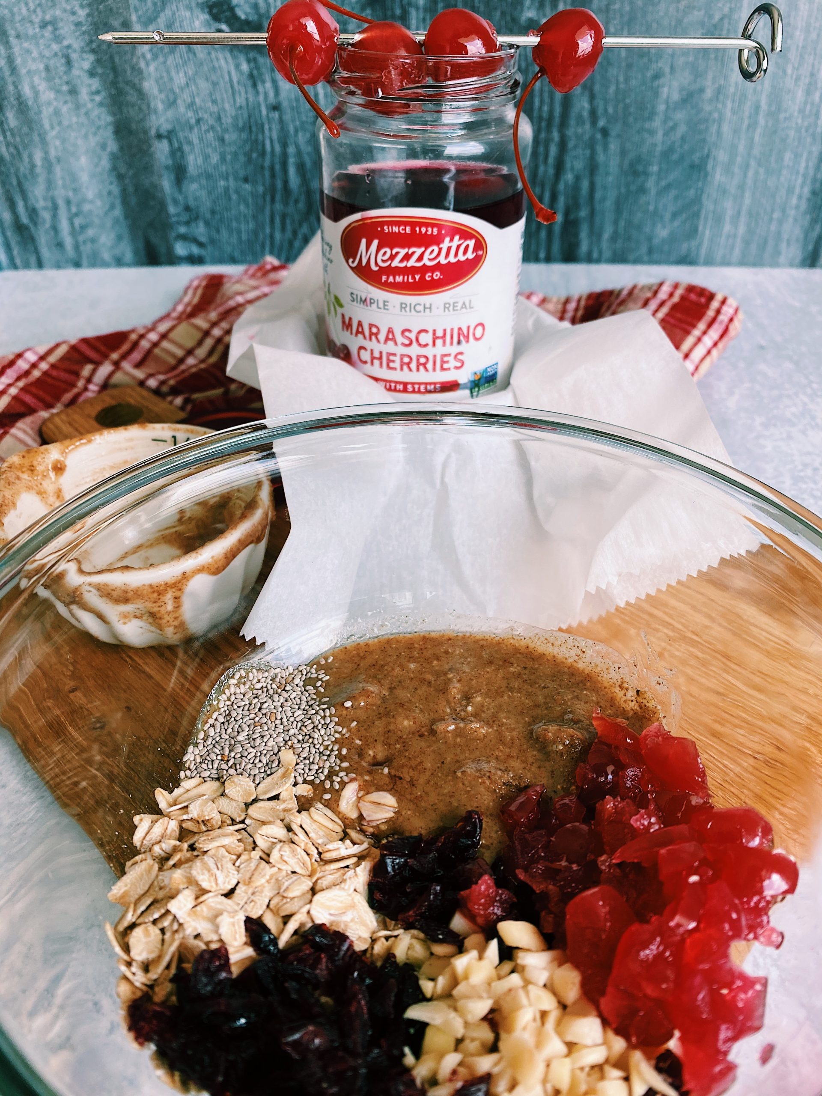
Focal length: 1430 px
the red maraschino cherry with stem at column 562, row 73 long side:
6 centimetres
